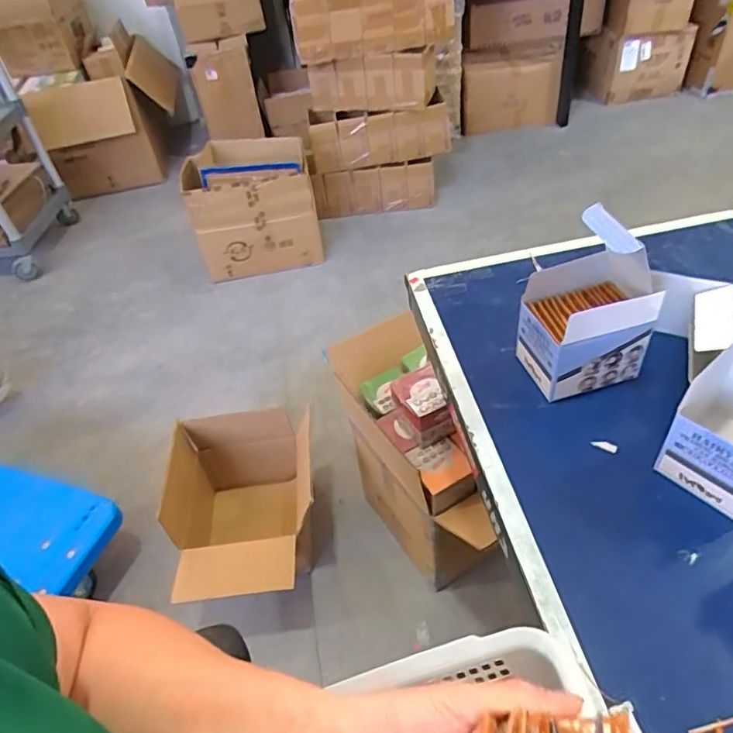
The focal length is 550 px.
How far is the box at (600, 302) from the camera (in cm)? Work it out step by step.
Opposite edges: (593, 204), (592, 391)
Real span ~ 18.3 cm
Apparent span = sqrt((593 - 592)**2 + (391 - 204)**2) = 187 px
Depth = focal length * real span / apparent span = 550 * 18.3 / 187 = 53.8 cm
